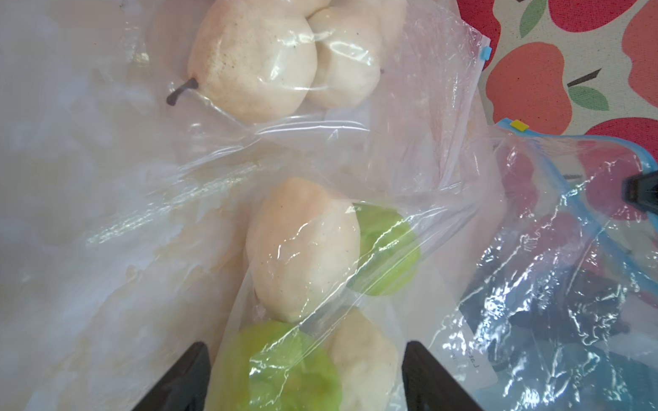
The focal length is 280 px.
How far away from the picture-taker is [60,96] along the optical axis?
0.439ft

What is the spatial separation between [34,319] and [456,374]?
42.0cm

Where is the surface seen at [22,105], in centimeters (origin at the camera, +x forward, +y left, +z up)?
(12.4, 14.8, 4.5)

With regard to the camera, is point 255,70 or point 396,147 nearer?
point 255,70

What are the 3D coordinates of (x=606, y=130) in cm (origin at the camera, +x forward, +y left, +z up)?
(55.5, -50.8, 13.1)

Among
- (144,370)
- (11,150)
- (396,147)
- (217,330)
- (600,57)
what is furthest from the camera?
(600,57)

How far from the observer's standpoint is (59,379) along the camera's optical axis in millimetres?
129

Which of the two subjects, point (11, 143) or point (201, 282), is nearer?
point (11, 143)

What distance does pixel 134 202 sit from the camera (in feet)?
0.51

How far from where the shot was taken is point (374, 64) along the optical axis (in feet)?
0.74

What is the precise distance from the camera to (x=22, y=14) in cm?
12.5

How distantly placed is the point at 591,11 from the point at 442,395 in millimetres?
694

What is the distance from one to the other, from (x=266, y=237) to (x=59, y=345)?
0.359 ft

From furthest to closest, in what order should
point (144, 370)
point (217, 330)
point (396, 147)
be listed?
point (396, 147) → point (217, 330) → point (144, 370)

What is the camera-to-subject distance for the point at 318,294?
0.16 meters

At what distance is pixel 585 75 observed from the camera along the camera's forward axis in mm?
539

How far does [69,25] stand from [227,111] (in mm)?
90

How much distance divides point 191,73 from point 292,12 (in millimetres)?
70

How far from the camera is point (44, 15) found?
13.1cm

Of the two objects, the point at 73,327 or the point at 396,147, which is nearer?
the point at 73,327

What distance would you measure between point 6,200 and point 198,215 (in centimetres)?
8.7

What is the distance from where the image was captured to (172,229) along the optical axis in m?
0.17

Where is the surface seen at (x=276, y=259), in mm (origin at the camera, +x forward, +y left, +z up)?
(155, 29, -27)
